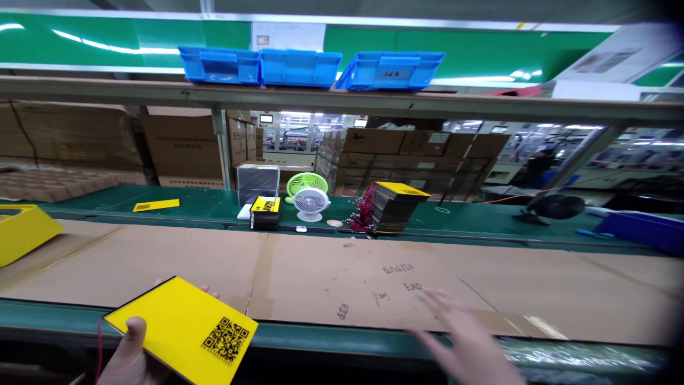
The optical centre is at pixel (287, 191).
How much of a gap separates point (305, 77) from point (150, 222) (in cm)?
92.7

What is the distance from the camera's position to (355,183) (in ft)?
3.92

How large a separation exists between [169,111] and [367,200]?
1334 millimetres

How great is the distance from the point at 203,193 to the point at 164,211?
0.29 meters

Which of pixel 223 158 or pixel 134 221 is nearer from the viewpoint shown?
pixel 134 221

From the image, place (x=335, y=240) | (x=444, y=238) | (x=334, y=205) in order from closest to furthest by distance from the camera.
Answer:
(x=335, y=240) → (x=444, y=238) → (x=334, y=205)

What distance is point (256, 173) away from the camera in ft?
2.57

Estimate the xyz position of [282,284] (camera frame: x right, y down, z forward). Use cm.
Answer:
(-1.2, 32.0, 43.6)

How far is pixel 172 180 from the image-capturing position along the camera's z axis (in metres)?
1.26

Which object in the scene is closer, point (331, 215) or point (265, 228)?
point (265, 228)

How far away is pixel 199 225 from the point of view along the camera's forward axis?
71.2 cm

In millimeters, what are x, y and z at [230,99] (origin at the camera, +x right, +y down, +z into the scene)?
(-213, -460, 639)

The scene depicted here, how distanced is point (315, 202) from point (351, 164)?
57.7 centimetres

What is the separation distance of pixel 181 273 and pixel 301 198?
1.640 feet

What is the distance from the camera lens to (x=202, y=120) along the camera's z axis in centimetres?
100.3

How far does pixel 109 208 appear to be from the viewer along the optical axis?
83.3 cm

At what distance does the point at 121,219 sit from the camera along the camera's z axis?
2.408 feet

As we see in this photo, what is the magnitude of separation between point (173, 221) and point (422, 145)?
144.9 centimetres

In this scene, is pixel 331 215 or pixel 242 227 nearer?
pixel 242 227

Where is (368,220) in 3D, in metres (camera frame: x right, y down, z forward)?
(0.358, 0.170, 0.738)

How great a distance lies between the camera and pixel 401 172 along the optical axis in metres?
1.15

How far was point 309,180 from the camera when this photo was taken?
899 mm

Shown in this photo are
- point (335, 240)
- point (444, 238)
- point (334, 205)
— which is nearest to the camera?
point (335, 240)
